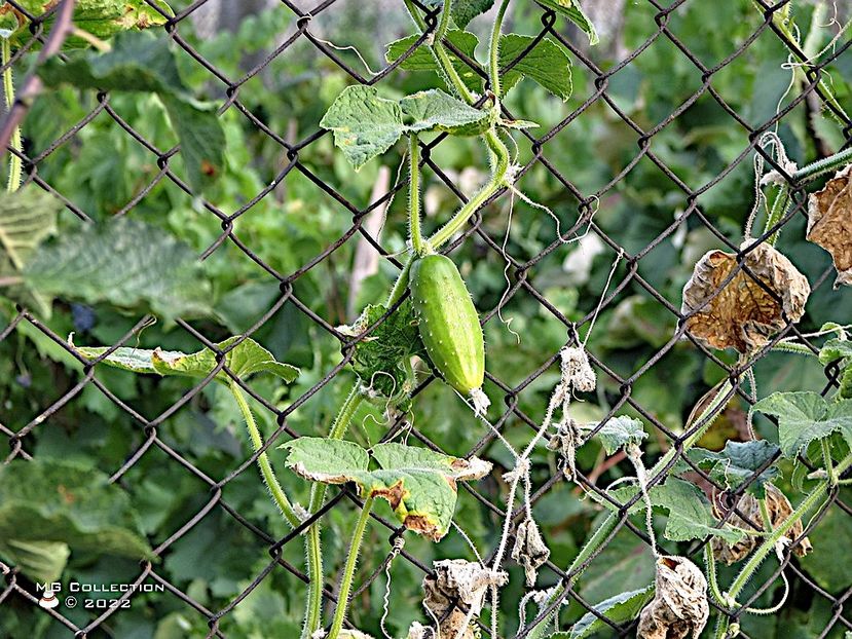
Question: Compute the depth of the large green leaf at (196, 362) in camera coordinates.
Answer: about 35.5 inches

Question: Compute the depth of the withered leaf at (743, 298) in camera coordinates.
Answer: about 42.5 inches

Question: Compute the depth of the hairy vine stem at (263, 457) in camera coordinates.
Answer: about 36.2 inches

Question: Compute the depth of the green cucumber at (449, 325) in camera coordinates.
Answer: about 35.1 inches

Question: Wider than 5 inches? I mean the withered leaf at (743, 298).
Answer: no

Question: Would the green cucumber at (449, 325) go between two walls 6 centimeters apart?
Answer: yes

